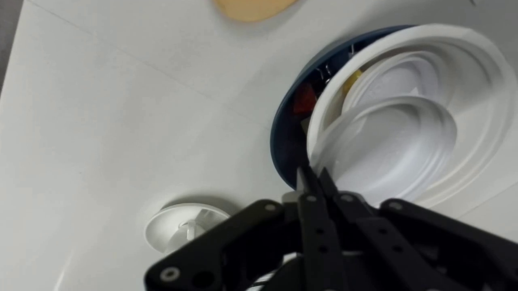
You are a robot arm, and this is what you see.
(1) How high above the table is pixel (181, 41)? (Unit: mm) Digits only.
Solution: 0
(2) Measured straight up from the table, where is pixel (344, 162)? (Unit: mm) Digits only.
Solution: 121
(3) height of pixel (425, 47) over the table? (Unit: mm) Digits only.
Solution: 60
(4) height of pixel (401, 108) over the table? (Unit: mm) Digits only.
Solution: 112
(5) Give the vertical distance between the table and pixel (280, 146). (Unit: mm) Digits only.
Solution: 61
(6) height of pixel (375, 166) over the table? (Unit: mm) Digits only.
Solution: 119
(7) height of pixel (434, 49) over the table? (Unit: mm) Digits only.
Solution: 60
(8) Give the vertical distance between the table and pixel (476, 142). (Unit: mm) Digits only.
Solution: 81
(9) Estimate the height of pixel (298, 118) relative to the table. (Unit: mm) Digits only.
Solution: 21
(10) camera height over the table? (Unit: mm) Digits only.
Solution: 249
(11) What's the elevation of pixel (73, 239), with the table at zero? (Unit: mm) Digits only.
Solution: 0
